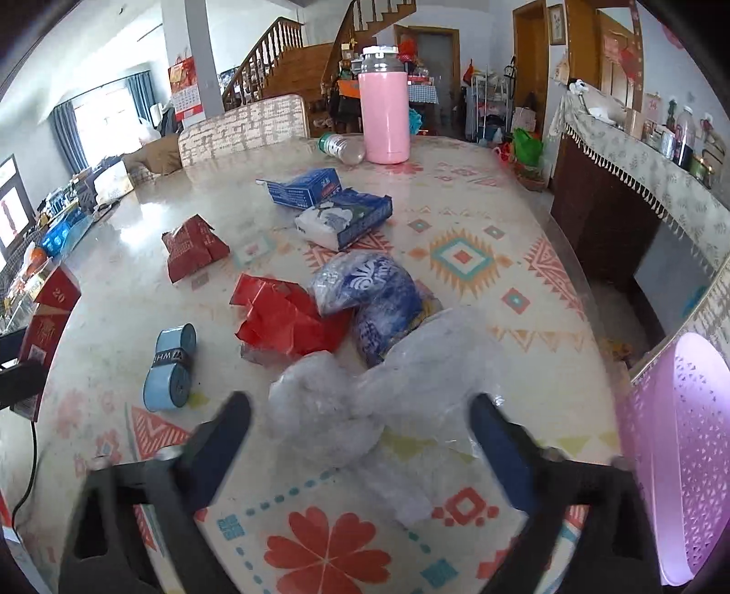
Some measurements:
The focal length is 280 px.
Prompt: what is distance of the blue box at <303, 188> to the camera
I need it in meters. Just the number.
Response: 0.257

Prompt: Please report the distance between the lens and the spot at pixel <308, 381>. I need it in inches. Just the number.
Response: 4.3

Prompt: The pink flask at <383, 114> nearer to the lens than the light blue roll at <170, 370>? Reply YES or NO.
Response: NO

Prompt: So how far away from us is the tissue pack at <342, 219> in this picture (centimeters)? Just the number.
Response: 20.9

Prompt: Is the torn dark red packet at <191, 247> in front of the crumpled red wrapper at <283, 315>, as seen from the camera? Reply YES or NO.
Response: NO

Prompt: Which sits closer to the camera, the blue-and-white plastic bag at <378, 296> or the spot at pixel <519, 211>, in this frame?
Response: blue-and-white plastic bag at <378, 296>

